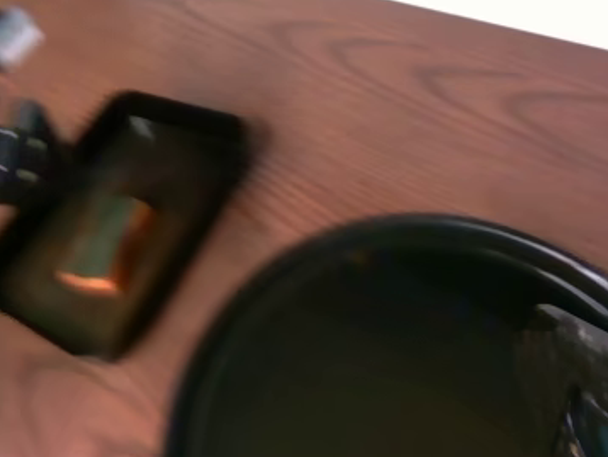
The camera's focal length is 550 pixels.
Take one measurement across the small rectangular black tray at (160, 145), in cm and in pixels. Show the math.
Physical size ≈ 26.7 cm
Edges: (35, 331), (189, 106)
Size in pixels = sqrt((189 - 35)^2 + (331 - 106)^2) = 273 px
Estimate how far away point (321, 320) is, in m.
0.440
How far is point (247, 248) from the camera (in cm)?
50.4
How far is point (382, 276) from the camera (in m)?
0.449
